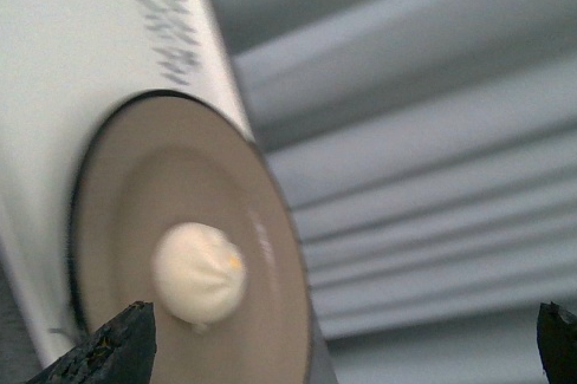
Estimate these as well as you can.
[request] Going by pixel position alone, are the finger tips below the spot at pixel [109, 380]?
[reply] No.
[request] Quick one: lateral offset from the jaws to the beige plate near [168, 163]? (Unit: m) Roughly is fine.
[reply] Estimate: 0.08 m left.
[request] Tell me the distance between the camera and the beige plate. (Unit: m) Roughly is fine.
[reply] Looks like 0.27 m.
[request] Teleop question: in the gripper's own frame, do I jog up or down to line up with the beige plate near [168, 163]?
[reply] Shift down.
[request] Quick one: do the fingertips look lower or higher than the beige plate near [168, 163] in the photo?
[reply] The fingertips are lower in the photo.
